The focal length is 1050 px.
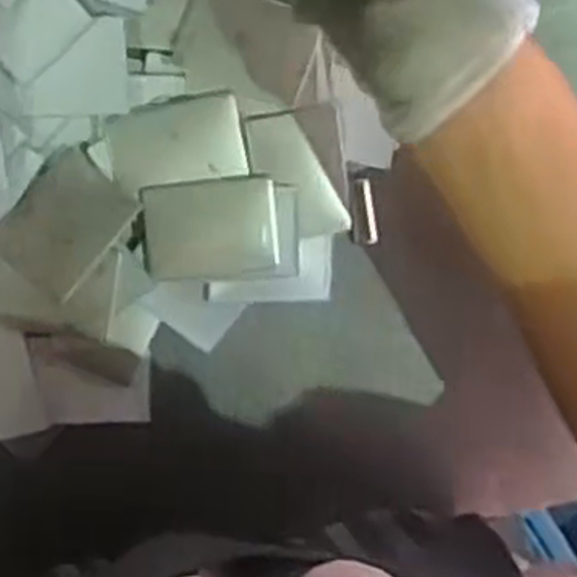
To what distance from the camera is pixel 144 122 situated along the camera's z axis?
1.227 feet

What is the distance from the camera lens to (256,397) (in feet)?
1.347

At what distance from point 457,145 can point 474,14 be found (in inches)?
1.64

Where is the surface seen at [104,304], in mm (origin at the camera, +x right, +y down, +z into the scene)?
(-68, 6, 383)

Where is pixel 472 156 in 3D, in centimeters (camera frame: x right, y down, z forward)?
(5.5, -4.0, 31.8)

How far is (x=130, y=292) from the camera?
1.263ft

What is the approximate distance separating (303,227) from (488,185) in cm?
9.2

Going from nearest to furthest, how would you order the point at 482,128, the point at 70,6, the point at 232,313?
the point at 482,128 < the point at 70,6 < the point at 232,313

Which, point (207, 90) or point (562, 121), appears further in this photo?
point (207, 90)

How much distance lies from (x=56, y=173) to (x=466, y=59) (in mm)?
155

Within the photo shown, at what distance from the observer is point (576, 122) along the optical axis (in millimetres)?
318

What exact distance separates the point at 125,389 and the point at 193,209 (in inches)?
2.93

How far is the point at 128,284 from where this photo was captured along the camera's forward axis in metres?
0.384

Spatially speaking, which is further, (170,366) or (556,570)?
(170,366)

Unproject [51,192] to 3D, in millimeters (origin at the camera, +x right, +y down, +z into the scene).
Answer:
(-86, -35, 374)

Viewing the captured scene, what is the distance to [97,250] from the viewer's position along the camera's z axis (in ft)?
1.240

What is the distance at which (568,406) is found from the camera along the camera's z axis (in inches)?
14.03

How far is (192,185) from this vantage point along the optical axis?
383 mm

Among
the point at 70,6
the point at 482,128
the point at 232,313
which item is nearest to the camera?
the point at 482,128

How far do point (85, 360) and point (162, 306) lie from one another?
0.035 m

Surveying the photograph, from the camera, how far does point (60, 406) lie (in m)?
0.394

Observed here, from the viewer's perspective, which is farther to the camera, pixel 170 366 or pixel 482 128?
pixel 170 366

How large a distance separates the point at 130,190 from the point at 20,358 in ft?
0.247
